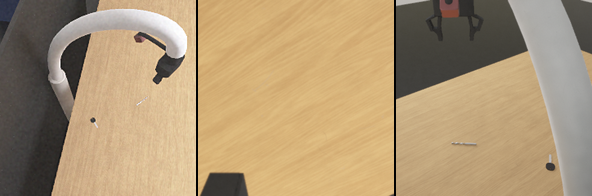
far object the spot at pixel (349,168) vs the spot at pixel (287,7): spot at pixel (349,168)
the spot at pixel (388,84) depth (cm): 51
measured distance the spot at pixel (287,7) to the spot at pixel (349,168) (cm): 20
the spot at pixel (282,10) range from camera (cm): 47
